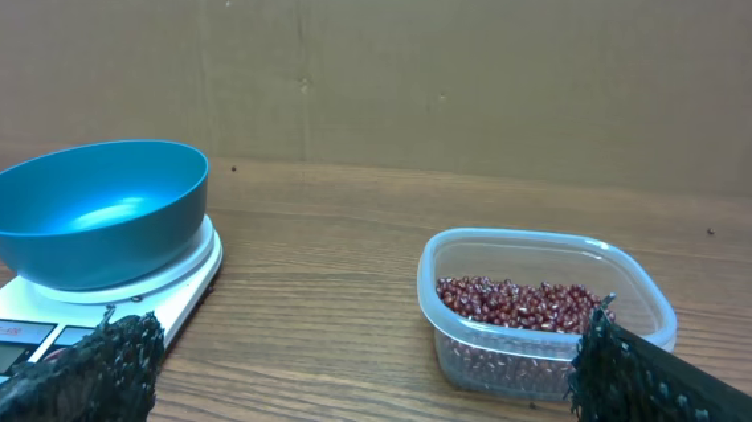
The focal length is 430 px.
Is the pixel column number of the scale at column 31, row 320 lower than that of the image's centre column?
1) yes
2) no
1
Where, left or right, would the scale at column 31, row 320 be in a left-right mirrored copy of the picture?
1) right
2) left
1
